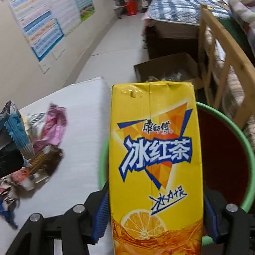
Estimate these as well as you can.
Tell me how far into the scene the yellow iced tea carton @ (155, 171) sits, measured from the camera.
=> approx. 8.6 centimeters
What's the depth of the surface at (186, 14) in this frame?
=> approx. 58.0 centimeters
camera distance: the surface at (184, 63) less than the bin @ (252, 161)?
=> no
Camera distance of the surface at (191, 47)?
=> approx. 72.1 centimeters
Give the 3D distance separating the yellow iced tea carton @ (155, 171) and the bin @ (252, 161).
=> approx. 18.5 centimeters
